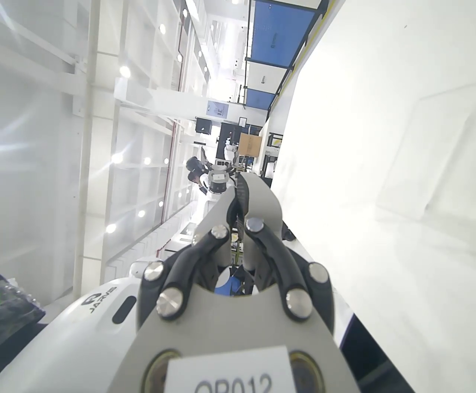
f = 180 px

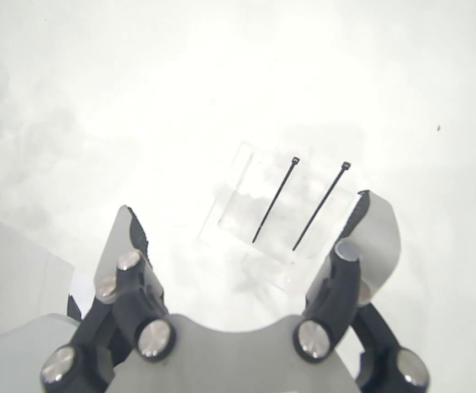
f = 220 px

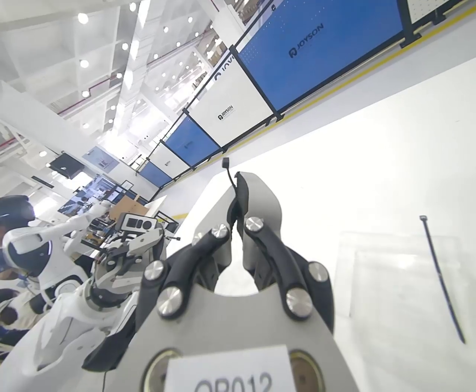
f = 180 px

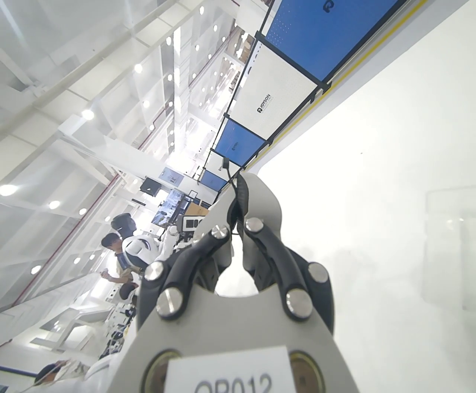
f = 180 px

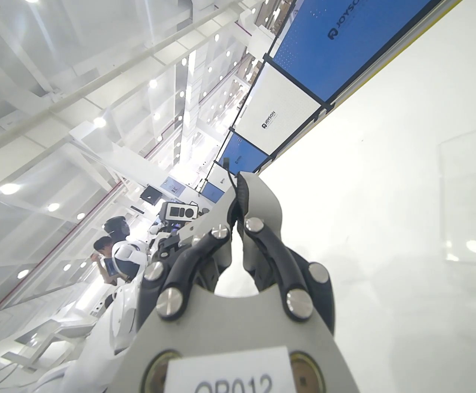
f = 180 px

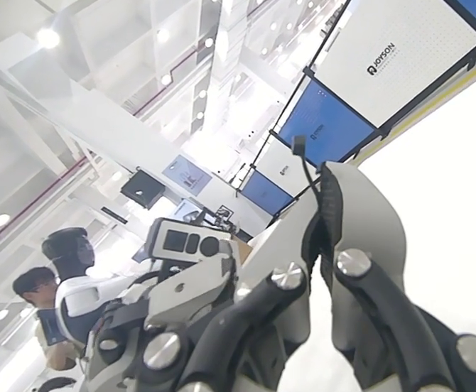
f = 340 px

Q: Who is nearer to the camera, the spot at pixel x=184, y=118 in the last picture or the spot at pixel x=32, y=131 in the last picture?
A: The spot at pixel x=32, y=131 in the last picture.
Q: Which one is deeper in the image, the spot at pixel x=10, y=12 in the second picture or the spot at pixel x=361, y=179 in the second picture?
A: The spot at pixel x=10, y=12 in the second picture.
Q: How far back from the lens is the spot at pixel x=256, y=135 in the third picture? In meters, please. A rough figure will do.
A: About 2.6m.
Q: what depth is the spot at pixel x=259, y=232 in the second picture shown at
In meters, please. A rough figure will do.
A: About 0.2m.
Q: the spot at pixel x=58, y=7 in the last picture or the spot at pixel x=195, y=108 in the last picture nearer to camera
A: The spot at pixel x=58, y=7 in the last picture.
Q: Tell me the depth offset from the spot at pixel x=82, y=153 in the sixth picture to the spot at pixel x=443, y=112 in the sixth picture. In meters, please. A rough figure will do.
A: About -7.9m.
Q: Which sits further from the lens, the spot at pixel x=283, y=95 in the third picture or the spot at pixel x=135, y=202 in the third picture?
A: The spot at pixel x=283, y=95 in the third picture.
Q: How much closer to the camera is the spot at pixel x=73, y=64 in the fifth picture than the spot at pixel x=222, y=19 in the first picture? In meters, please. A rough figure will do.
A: 1.0m.
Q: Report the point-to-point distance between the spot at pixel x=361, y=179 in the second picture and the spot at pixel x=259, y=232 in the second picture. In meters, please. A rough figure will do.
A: About 0.1m.
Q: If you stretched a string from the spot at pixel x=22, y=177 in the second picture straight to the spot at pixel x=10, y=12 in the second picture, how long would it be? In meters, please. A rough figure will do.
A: About 0.2m.
